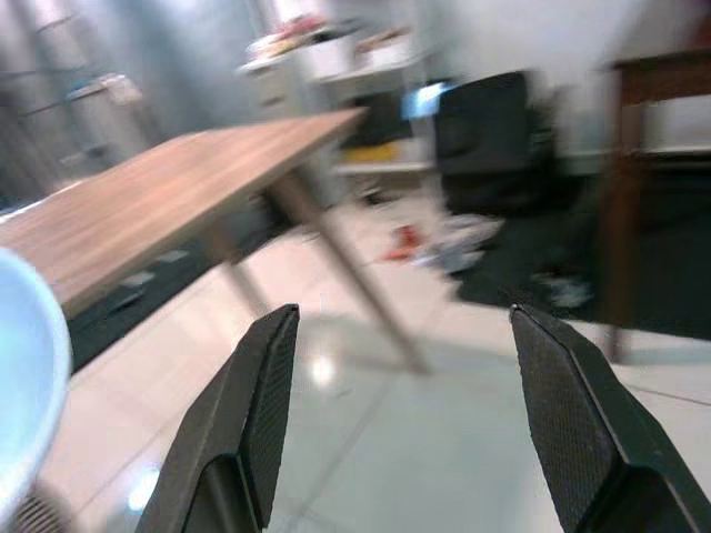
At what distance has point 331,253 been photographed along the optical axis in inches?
34.26

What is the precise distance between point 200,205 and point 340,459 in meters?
0.601

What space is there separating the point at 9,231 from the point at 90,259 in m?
0.433

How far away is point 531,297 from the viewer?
1142mm

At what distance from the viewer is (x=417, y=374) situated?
1.052m

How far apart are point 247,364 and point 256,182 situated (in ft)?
2.102

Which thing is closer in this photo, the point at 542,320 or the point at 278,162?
the point at 542,320

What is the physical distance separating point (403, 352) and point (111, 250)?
1.991 ft

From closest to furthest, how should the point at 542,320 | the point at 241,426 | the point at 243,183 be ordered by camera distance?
the point at 241,426, the point at 542,320, the point at 243,183

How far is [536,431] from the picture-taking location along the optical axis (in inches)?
3.74

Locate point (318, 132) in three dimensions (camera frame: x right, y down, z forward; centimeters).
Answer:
(-6.8, -22.8, 80.4)

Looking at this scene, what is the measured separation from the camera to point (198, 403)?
76 mm

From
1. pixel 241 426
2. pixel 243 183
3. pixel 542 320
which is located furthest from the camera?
pixel 243 183

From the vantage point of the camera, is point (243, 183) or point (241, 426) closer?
point (241, 426)

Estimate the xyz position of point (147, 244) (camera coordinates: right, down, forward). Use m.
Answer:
(-0.267, -0.020, 0.574)

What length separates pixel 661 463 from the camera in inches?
2.47

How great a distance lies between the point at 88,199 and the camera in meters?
0.891

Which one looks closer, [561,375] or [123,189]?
[561,375]

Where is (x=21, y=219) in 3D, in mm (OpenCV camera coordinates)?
(-696, -85, 933)

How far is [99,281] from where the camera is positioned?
1.701 ft

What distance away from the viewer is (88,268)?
56.4 centimetres

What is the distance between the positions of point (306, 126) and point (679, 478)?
2.814 ft
